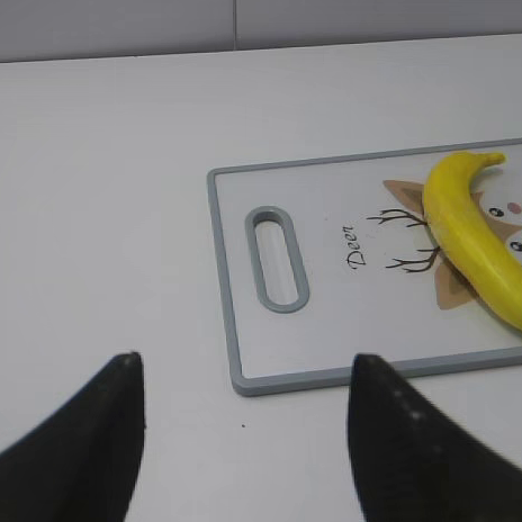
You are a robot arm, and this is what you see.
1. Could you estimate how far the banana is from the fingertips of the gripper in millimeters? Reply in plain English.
Straight-line range from the fingertips to the banana: 318 mm.
